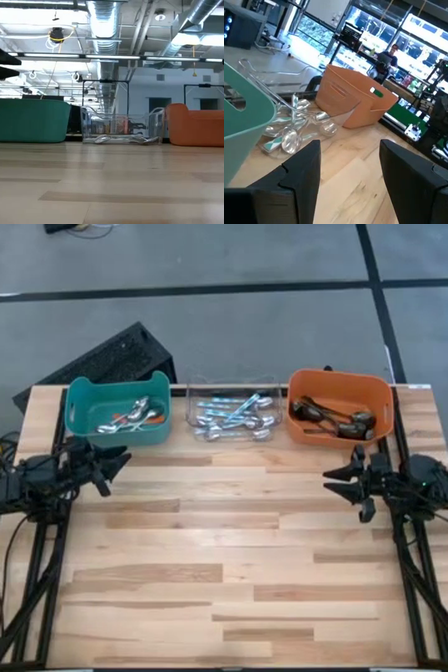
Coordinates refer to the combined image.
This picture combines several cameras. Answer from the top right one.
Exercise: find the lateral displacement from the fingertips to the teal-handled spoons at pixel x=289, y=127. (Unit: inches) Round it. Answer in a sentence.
The arm's lateral step to align the jaws with the teal-handled spoons at pixel x=289, y=127 is 4 inches left.

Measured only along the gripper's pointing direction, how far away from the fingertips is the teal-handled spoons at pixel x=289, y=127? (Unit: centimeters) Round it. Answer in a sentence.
In the pointing direction, the distance still to close between the jaws and the teal-handled spoons at pixel x=289, y=127 is 29 centimeters.

